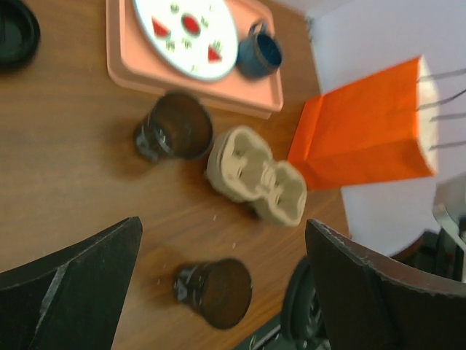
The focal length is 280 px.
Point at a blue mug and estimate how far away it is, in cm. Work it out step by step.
Pixel: (259, 51)
Edge pixels: (237, 63), (276, 40)
Size in the image = √((276 - 237)² + (63 - 40)²) = 45 px
Physical size ≈ 8.9 cm
Depth = focal length × physical size / size in the image = 280 × 8.9 / 45 = 55.4 cm
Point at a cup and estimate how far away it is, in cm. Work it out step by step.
Pixel: (215, 288)
Edge pixels: (178, 301), (251, 289)
Size in the image = √((251 - 178)² + (301 - 289)²) = 74 px
Physical size ≈ 10.0 cm
Depth = focal length × physical size / size in the image = 280 × 10.0 / 74 = 37.8 cm
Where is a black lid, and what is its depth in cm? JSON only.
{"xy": [20, 32], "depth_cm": 30.4}
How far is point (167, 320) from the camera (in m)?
0.401
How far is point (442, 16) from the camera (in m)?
0.651
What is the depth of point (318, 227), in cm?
12.9
